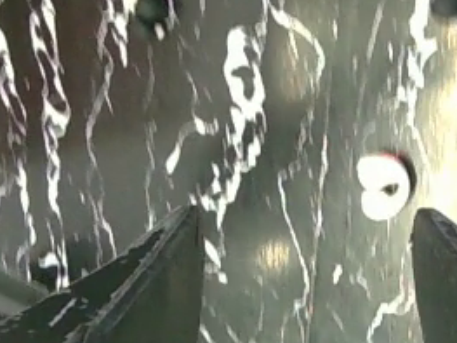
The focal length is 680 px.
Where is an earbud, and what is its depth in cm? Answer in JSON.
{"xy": [384, 185], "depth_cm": 30.9}
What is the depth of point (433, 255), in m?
0.12
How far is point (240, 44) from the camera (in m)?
0.35
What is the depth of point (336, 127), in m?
0.32
